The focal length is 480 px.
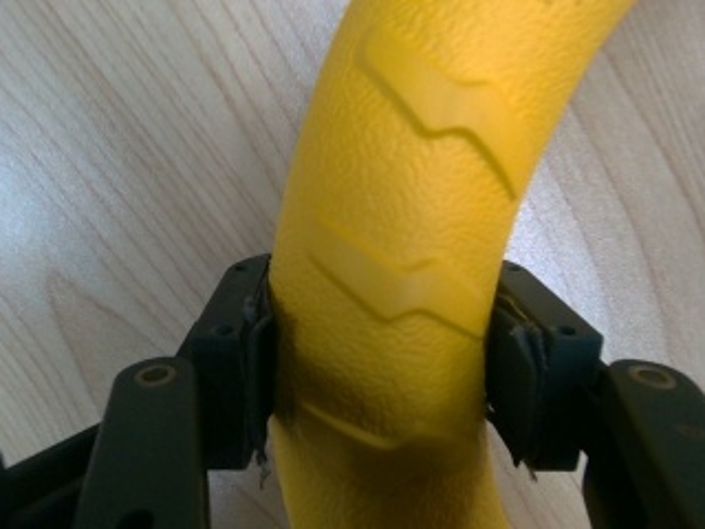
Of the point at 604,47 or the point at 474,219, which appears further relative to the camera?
the point at 604,47

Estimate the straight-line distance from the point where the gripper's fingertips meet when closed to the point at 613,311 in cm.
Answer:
5.8

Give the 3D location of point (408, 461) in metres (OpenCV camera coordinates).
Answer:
(0.008, 0.030, 0.072)

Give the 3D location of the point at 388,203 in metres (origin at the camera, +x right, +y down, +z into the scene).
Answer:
(0.005, -0.008, 0.065)

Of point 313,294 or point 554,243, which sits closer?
point 313,294

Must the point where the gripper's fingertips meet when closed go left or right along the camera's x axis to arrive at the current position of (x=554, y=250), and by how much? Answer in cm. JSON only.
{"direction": "right", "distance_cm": 4.3}

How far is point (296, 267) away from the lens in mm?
72

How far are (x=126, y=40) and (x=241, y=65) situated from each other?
25 millimetres

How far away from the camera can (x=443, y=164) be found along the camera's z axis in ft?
0.211

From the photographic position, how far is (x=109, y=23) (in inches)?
3.88

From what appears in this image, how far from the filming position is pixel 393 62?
0.063 m

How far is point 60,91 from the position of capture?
10.0cm

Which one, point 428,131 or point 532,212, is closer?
point 428,131

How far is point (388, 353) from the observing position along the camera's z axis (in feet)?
0.226

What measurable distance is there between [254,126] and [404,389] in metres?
0.065

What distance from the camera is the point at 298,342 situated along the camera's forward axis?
0.073 m

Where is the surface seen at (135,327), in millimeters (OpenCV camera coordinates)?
(-50, 14, 107)

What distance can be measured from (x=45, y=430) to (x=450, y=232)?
106mm

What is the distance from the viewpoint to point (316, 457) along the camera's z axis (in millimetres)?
75

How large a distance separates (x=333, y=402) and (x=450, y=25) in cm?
5.5

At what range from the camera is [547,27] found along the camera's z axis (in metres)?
0.063

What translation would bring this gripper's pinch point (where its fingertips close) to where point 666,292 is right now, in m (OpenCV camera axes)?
(0.070, -0.002, 0.002)

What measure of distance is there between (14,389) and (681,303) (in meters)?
0.158

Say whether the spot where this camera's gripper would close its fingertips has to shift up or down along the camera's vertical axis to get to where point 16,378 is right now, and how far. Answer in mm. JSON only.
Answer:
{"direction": "down", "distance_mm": 18}

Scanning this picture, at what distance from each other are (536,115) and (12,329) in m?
0.117
